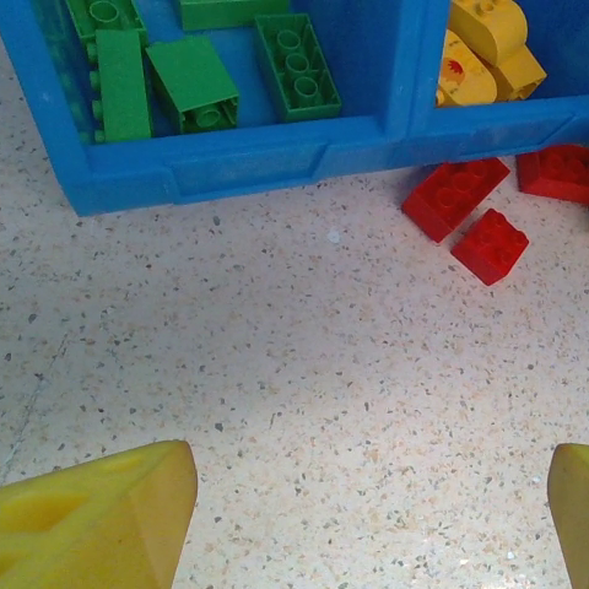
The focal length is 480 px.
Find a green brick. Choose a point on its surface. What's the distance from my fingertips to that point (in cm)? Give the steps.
Where the fingertips would meet: pixel (370, 469), depth ≈ 9.3 cm
Green brick: pixel (292, 61), depth ≈ 26.6 cm
Forward = object depth - fingertip depth = 26.6 - 9.3 = 17.3 cm
Right of the fingertips ≈ -4.1 cm
Down from the fingertips ≈ -16.4 cm
Total distance = √(forward² + right² + down²) = √(17.3² + (-4.1)² + (-16.4)²) = 24.2 cm
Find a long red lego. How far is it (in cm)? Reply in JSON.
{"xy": [567, 172], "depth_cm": 30.8}
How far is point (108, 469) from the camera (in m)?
0.08
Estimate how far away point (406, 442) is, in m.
0.25
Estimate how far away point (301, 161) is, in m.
0.23
